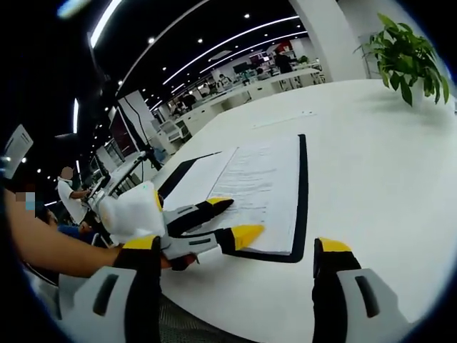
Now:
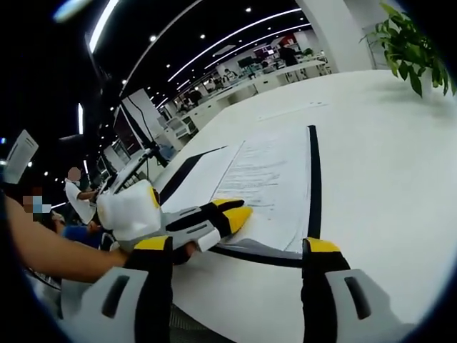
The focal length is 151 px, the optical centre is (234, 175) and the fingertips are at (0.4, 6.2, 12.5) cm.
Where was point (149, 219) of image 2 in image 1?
[154, 223]
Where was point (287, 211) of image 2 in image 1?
[278, 213]
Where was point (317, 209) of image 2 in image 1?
[303, 212]
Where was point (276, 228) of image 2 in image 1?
[268, 229]
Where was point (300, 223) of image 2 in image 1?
[290, 224]
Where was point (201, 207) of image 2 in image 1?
[197, 205]
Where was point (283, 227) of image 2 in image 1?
[274, 228]
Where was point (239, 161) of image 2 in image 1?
[232, 166]
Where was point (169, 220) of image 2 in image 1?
[168, 219]
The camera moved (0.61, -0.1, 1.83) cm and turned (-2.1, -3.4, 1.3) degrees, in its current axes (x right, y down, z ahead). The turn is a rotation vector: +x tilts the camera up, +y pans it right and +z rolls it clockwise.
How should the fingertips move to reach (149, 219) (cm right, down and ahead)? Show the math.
In image 1: (154, 223)
Lens distortion: too large to triangulate
Depth ≈ 13.6 cm
Right of the camera ≈ -8.9 cm
Down from the camera ≈ 4.6 cm
From the fingertips = (right, down, depth) - fingertips = (-8.9, 4.6, 13.6) - (0.4, 6.2, 12.5) = (-9.3, -1.6, 1.1) cm
Between the fingers? no
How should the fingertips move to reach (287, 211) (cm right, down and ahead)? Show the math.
In image 1: (278, 213)
Lens distortion: small
Corrected for the turn = (278, 213) rotated by (2.1, 3.4, -1.3) degrees = (288, 207)
Disparity in y = 207 - 211 = -4 px, too small to triangulate
Depth ≈ 18.6 cm
Right of the camera ≈ 7.0 cm
Down from the camera ≈ 4.7 cm
From the fingertips = (right, down, depth) - fingertips = (7.0, 4.7, 18.6) - (0.4, 6.2, 12.5) = (6.6, -1.5, 6.1) cm
Between the fingers? no
